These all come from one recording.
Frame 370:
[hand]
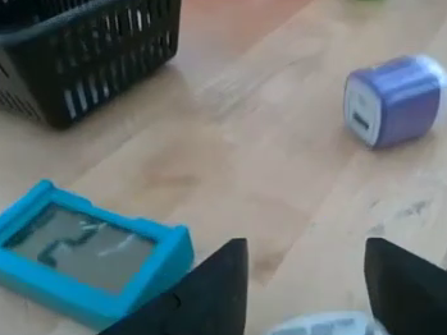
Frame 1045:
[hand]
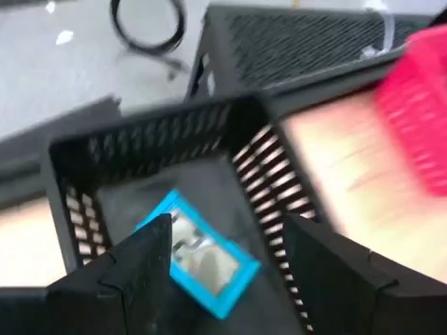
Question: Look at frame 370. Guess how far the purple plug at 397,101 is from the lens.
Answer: The distance from the camera to the purple plug at 397,101 is 0.158 m.

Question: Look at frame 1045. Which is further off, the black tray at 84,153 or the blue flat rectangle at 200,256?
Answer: Seen from the camera, of the black tray at 84,153 and the blue flat rectangle at 200,256 the further one is the blue flat rectangle.

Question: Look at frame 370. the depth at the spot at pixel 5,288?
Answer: The camera sees the spot at pixel 5,288 at a depth of 0.139 m.

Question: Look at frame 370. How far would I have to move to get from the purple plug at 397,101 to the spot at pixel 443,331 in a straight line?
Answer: The distance from the purple plug at 397,101 to the spot at pixel 443,331 is 0.113 m.

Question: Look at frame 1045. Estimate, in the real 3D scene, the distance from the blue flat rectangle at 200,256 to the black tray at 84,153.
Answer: Measured point to point, the blue flat rectangle at 200,256 and the black tray at 84,153 are 0.076 m apart.

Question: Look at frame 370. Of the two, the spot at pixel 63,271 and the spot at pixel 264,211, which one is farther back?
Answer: Of the pair the spot at pixel 63,271 and the spot at pixel 264,211, the one farther out is the spot at pixel 264,211.

